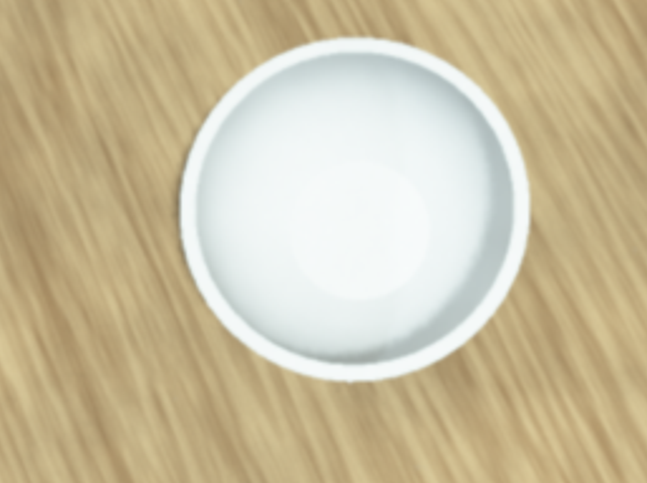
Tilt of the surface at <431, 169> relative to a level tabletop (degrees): 42
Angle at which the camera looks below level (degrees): 80
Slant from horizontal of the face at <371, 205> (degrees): 0
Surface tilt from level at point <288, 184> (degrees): 38
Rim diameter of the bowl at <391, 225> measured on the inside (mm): 80
